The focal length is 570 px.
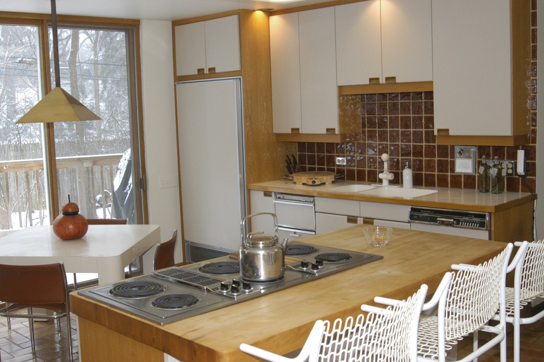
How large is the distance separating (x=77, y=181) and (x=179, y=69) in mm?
1480

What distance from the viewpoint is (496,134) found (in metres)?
4.04

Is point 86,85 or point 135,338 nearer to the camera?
point 135,338

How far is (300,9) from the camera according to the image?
202 inches

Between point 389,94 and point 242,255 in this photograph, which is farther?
point 389,94

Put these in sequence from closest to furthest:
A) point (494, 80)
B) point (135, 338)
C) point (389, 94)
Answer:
point (135, 338) < point (494, 80) < point (389, 94)

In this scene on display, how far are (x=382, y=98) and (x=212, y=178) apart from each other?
178 cm

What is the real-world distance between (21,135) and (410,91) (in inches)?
132

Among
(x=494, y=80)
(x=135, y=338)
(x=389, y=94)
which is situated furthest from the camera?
(x=389, y=94)

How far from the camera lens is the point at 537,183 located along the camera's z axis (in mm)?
4184

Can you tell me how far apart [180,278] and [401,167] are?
307 cm

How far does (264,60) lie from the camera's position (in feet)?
17.7

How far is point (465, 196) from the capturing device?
4188mm

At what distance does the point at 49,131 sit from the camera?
16.7ft

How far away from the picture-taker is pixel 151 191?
564cm

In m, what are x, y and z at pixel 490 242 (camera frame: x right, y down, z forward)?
(1.18, 0.33, 3.06)

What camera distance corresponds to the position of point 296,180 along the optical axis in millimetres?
5219

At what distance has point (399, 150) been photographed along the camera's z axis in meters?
5.02

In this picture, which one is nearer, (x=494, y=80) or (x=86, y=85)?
(x=494, y=80)

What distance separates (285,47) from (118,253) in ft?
8.97

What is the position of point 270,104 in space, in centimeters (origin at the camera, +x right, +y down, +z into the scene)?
(-2, -74, 546)

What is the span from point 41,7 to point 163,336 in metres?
3.69

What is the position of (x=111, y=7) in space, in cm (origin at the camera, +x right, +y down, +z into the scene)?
(-137, -148, 484)
